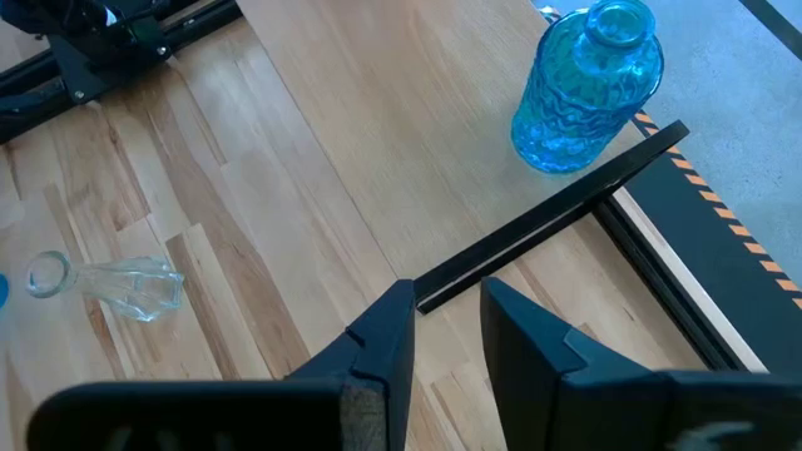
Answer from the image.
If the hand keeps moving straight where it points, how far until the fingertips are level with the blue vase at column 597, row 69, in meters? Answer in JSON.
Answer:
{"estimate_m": 0.109}
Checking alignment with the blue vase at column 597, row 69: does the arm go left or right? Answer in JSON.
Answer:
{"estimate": "right"}
